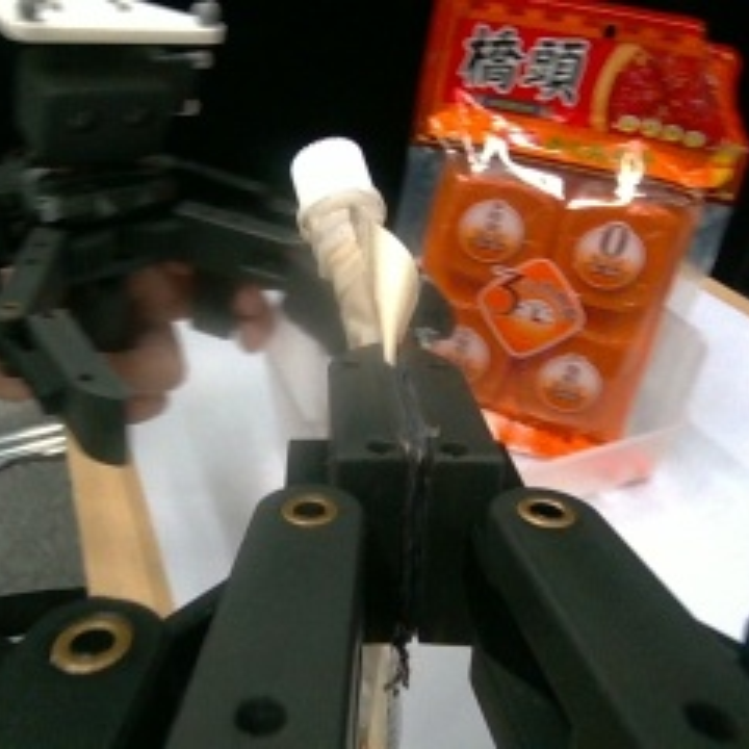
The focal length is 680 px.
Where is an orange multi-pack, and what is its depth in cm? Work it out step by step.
Pixel: (582, 132)
Opposite edges: (405, 202), (688, 248)
Size in pixels = sqrt((688 - 405)^2 + (248 - 202)^2) = 287 px
Physical size: about 16.3 cm
Distance from the camera = focal length * physical size / size in pixels = 680 * 16.3 / 287 = 38.6 cm
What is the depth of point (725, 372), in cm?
50.0
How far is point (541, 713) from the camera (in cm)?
6.7
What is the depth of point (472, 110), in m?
0.40
